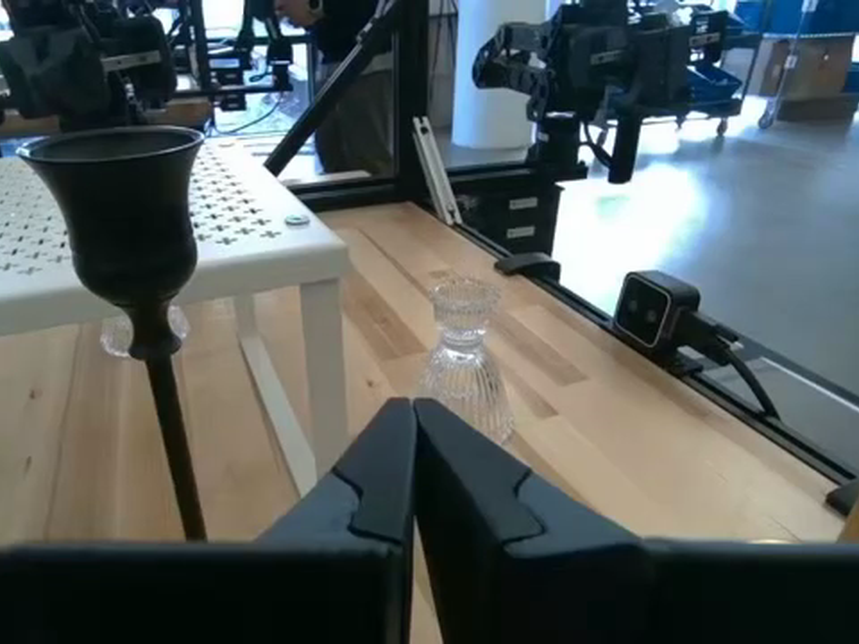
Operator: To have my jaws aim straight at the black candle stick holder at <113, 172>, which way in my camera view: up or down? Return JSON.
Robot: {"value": "up"}
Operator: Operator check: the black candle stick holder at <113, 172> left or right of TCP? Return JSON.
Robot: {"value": "left"}
